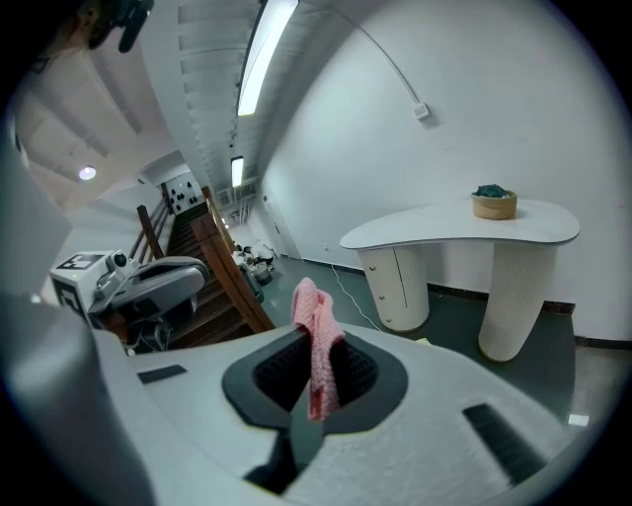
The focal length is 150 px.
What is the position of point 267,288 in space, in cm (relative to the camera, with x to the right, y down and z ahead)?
(-101.9, 83.6, 289.0)

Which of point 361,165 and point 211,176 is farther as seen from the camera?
point 211,176

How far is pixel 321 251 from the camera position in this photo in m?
2.536

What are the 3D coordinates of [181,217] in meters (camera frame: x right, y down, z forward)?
(-4.139, -0.895, 3.546)

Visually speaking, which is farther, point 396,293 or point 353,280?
point 353,280

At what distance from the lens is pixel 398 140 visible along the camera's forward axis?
81.5 centimetres

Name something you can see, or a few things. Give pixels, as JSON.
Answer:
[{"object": "cloth", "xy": [317, 346]}]

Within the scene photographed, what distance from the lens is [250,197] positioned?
4.404 metres

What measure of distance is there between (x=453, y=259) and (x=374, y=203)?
31.21 inches

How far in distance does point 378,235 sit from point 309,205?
5.054 ft

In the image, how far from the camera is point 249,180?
333.3 centimetres

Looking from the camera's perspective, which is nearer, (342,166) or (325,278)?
(342,166)

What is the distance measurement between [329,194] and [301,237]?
141.8cm

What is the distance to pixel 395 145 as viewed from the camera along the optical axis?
0.851 metres

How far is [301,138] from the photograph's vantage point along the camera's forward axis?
155.9 centimetres

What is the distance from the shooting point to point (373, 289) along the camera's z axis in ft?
3.046

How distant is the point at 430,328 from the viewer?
82.6 cm

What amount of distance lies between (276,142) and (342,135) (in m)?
1.382
